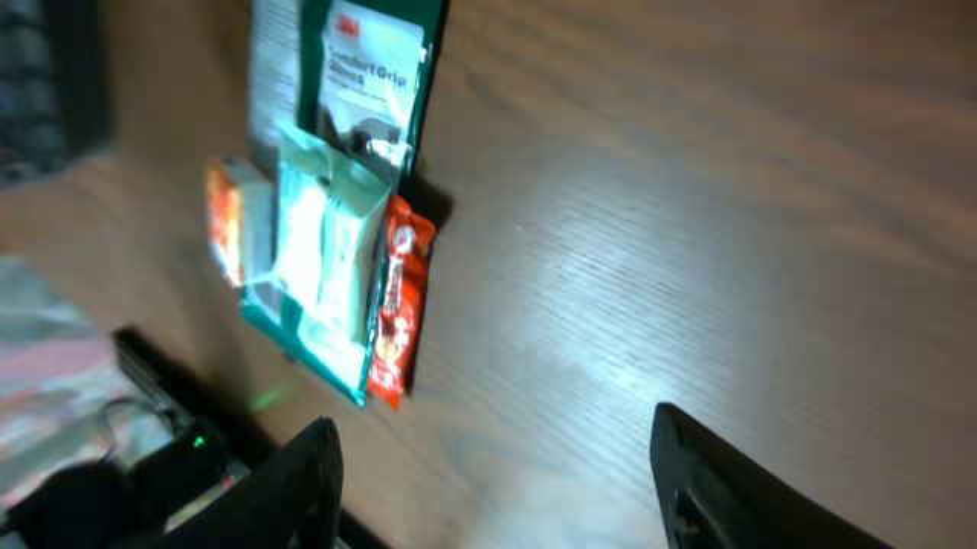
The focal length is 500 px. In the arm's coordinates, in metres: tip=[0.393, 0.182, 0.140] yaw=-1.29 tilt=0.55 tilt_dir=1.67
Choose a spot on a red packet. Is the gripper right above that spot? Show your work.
Red packet: at (408, 227)
Where the gripper would land: (664, 255)
Offset right in the image ≈ -0.134 m
Offset up in the image ≈ -0.002 m
Image right, in the arm's axes = (cos(yaw), sin(yaw)) = (cos(-1.29), sin(-1.29)) = (0.277, -0.961)
Image up, in the arm's axes = (-sin(yaw), cos(yaw)) = (0.961, 0.277)
Move = offset right * image right + offset up * image up = -0.134 * (0.277, -0.961) + (-0.002) * (0.961, 0.277) = (-0.039, 0.128) m
New position = tip + move = (0.393, 0.182) + (-0.039, 0.128) = (0.354, 0.310) m
Length of the move = sqrt((-0.039)^2 + 0.128^2) = 0.134 m
Lined up (within 0.02 m)? 0.134 >= 0.02, so no
